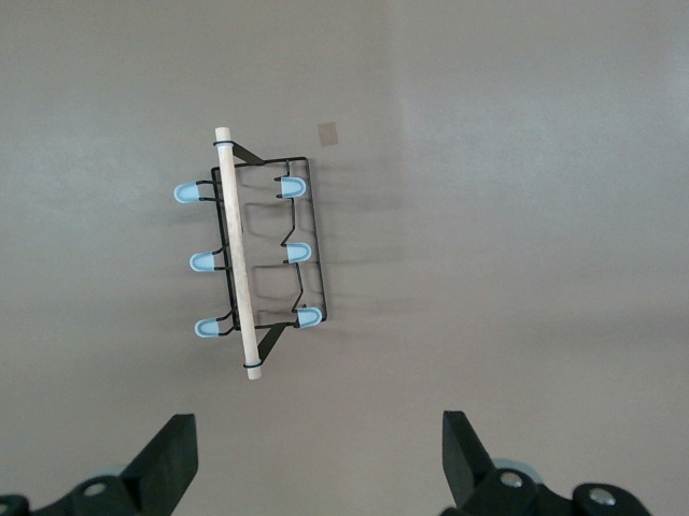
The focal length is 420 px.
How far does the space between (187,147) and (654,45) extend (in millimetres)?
634

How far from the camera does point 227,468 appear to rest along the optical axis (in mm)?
620

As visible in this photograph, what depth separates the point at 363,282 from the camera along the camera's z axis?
58.6 centimetres

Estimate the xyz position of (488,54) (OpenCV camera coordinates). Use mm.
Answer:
(186, -276, 548)

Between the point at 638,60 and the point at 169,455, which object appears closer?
the point at 169,455

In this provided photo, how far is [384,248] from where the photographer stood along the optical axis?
58.0cm

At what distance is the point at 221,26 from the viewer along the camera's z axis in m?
0.545

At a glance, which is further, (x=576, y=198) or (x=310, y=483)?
(x=310, y=483)

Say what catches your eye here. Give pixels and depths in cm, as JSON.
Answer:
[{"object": "holder", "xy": [269, 253], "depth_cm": 58.2}]

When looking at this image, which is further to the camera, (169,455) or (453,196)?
(453,196)

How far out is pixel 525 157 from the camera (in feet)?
1.849

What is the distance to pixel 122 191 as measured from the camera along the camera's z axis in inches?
22.53

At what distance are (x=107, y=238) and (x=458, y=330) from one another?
1.677 ft

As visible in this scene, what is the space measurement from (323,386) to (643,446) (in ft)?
1.580

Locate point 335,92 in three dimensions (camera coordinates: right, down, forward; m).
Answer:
(-0.017, -0.227, 0.555)

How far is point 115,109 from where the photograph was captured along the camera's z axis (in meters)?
0.559

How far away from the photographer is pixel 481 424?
0.610 m

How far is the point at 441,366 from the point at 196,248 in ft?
1.265
